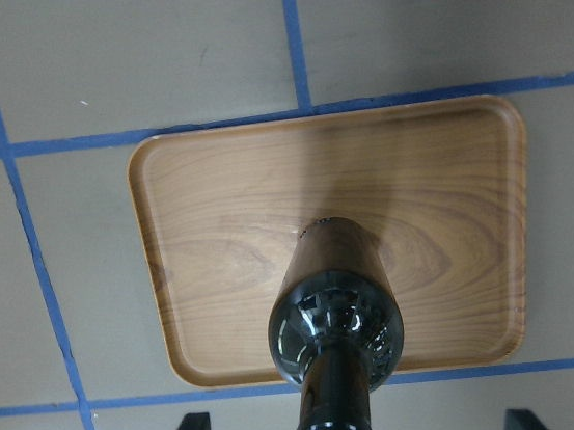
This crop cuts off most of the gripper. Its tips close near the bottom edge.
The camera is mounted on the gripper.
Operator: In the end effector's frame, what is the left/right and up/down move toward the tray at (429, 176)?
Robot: 7.4 cm right, 9.1 cm up.
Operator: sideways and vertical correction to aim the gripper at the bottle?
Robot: 0.4 cm left, 1.1 cm up.
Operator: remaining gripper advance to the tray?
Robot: About 23.4 cm.
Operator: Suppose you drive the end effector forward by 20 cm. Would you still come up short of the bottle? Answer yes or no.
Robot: No.
